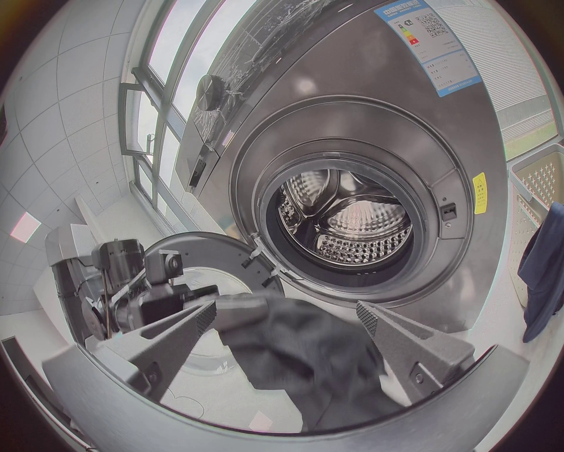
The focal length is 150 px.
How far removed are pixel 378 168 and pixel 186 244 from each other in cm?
39.7

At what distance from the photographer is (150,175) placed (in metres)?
2.112

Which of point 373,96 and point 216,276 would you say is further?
point 216,276

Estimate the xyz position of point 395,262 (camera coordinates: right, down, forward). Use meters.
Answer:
(0.248, 0.081, 0.282)

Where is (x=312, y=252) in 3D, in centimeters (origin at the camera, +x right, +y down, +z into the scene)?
(9.1, 7.9, 44.4)

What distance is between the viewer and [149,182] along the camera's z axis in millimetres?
2495

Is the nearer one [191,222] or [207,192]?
[207,192]

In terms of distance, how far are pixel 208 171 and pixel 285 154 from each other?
0.620 feet

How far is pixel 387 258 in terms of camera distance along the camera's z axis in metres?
0.307

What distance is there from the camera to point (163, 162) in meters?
1.843

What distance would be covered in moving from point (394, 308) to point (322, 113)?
423 mm

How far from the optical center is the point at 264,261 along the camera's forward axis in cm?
40.1

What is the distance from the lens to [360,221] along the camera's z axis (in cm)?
51.8

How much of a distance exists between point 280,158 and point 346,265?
328 mm

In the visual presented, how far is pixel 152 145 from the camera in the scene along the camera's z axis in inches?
64.72

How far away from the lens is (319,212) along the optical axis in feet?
2.013

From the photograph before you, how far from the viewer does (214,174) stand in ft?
0.997

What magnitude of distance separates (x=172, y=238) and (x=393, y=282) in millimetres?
497

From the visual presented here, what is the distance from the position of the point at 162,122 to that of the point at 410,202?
2322 mm

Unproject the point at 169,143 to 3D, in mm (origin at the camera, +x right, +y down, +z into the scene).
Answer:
(-1415, -1036, 1502)

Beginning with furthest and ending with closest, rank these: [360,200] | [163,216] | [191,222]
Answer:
[163,216], [191,222], [360,200]

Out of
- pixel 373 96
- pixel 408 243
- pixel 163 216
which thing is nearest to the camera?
pixel 373 96

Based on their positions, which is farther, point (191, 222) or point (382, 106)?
point (191, 222)
